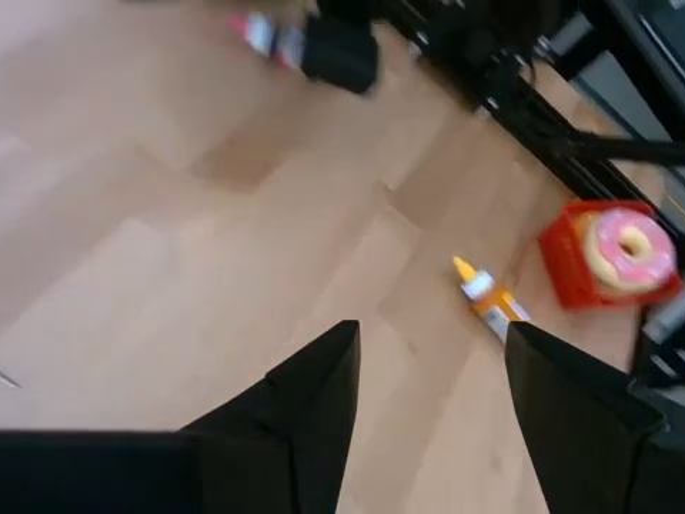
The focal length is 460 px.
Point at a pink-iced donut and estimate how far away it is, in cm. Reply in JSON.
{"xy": [628, 247], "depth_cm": 44.8}
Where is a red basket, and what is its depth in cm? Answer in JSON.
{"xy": [580, 294], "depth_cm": 46.8}
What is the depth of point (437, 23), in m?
0.516
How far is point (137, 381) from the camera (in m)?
0.291
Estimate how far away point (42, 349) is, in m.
0.274
